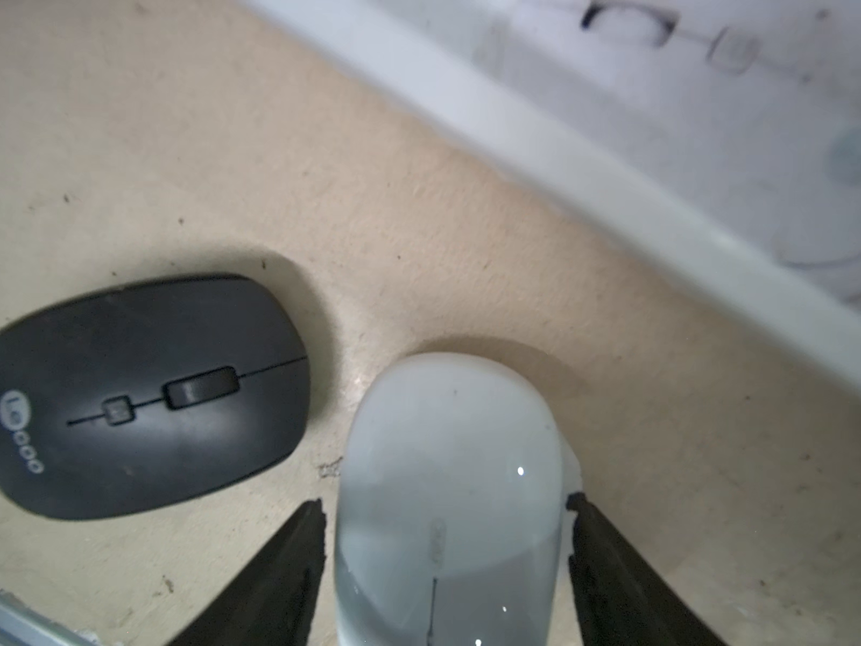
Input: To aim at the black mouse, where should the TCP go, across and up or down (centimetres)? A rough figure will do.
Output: Left by 8 cm; up by 3 cm
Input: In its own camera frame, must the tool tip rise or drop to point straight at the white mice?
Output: Up
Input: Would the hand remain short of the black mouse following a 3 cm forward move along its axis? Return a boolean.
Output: False
